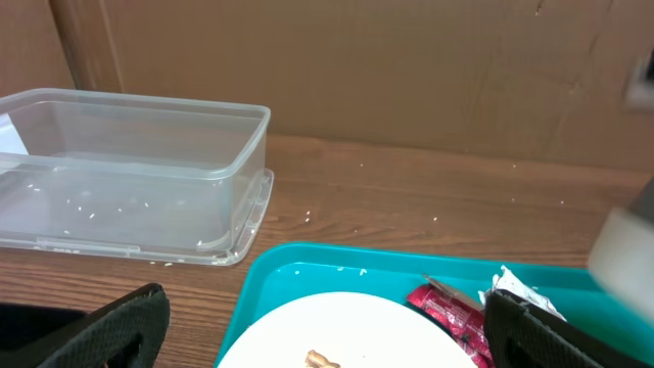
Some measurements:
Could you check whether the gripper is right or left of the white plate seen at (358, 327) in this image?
left

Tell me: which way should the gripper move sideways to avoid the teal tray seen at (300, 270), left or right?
right

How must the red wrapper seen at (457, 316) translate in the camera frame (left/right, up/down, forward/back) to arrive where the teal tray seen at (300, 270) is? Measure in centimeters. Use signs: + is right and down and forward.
(-13.4, -2.4, +5.5)

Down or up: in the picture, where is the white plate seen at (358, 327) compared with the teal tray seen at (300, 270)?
down

